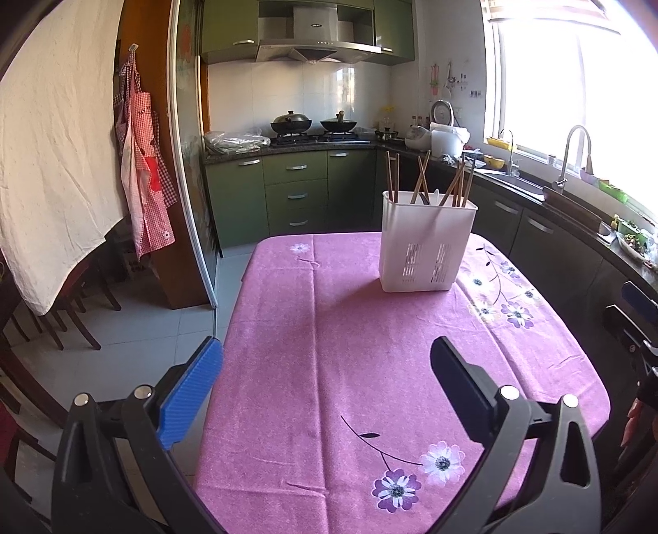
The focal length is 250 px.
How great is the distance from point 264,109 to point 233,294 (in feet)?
5.236

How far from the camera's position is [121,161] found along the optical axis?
797 mm

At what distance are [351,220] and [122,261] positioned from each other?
2001 millimetres

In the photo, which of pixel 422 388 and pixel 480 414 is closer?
pixel 480 414

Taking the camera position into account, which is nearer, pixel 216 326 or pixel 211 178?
pixel 216 326

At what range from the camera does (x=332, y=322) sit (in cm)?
37.0

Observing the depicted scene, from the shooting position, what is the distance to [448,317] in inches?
14.40

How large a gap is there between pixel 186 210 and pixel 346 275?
1001 millimetres

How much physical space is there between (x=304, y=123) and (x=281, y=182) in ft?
1.685

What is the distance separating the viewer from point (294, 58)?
1.617m

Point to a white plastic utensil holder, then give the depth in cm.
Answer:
[426,245], 36.6 cm

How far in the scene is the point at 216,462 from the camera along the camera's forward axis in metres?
0.189

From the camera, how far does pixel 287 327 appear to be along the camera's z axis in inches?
14.26

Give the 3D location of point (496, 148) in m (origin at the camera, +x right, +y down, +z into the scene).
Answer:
(1.158, -0.828, 1.287)

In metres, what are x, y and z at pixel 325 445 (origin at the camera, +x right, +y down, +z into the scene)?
(-0.001, 0.182, 0.217)

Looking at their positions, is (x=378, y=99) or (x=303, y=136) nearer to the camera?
(x=303, y=136)

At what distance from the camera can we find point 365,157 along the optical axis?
1.822 m

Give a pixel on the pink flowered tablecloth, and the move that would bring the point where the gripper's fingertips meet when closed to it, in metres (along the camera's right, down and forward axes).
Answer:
(350, 349), offset (0.032, 0.072, 0.195)

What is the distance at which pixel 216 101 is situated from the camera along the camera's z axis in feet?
5.494
